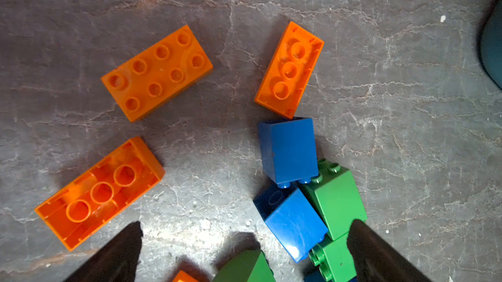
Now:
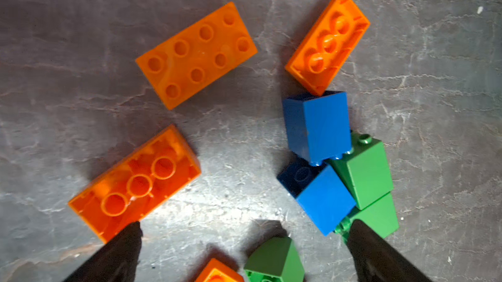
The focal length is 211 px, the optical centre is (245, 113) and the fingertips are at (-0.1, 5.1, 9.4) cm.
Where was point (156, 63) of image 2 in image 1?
[117, 80]
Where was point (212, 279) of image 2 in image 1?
out of view
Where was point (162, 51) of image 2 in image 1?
[123, 69]
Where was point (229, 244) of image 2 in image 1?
[199, 256]
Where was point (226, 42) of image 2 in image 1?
[181, 59]
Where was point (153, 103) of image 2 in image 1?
[122, 117]
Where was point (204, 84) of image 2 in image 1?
[162, 97]
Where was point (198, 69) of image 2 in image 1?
[155, 84]
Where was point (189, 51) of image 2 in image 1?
[147, 68]
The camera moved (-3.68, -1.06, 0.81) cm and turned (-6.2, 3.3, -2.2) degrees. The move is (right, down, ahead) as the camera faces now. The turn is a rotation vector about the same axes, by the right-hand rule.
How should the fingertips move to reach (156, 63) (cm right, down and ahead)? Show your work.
In image 1: (117, 80)
Lens distortion: small
Without the rotation = (117, 80) rotated by (6.2, -3.3, 2.2) degrees = (98, 49)
Parallax in x = 98 - 156 = -58 px
Pixels from centre = 98 - 245 = -147 px
Depth = (focal length × move right - pixels from centre × move ahead) / parallax = (211 × (-3.68) - (-147) × 0.81) / (-58) = (-776.48 - (-119.07)) / (-58) = -657.41 / (-58) = 11.3 cm
Right of the camera ≈ -4.7 cm
Down from the camera ≈ -2.5 cm
From the fingertips = (right, down, depth) - fingertips = (-4.7, -2.5, 11.3) - (-0.1, 5.1, 9.4) = (-4.6, -7.6, 1.9) cm
Between the fingers? no
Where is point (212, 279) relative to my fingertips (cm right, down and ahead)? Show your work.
In image 1: out of view, so can't triangulate
Estimated depth ≈ 15.5 cm
Right of the camera ≈ -2.4 cm
Down from the camera ≈ 11.4 cm
From the fingertips = (right, down, depth) - fingertips = (-2.4, 11.4, 15.5) - (-0.1, 5.1, 9.4) = (-2.3, 6.3, 6.1) cm
Between the fingers? no
